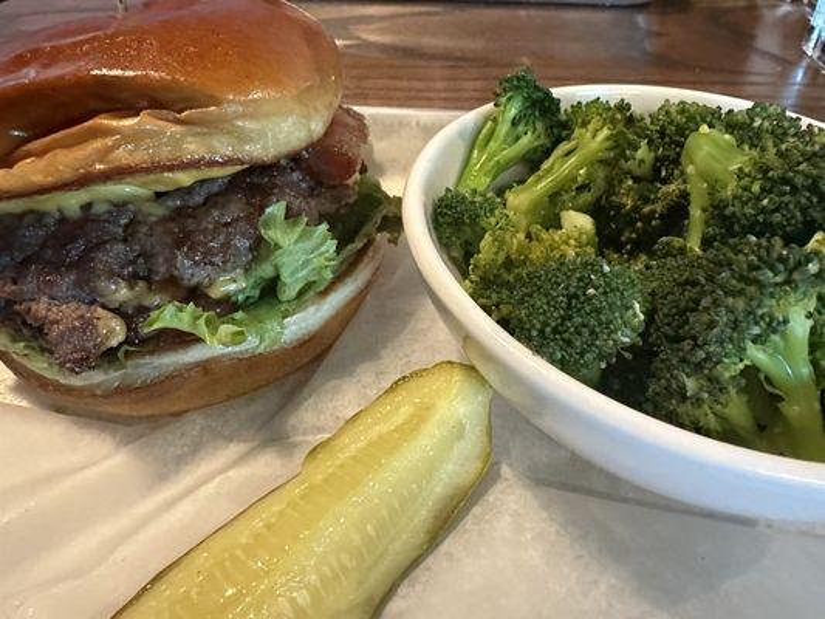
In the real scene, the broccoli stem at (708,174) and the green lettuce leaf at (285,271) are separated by 0.134 m, point to point.
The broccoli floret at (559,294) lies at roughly 0.357 m from the camera.
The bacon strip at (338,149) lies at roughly 0.433 m from the camera.
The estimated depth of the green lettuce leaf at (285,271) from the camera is 0.407 m.
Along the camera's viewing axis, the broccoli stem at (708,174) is 0.381 m out.
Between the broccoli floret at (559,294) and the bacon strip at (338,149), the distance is 0.113 m.
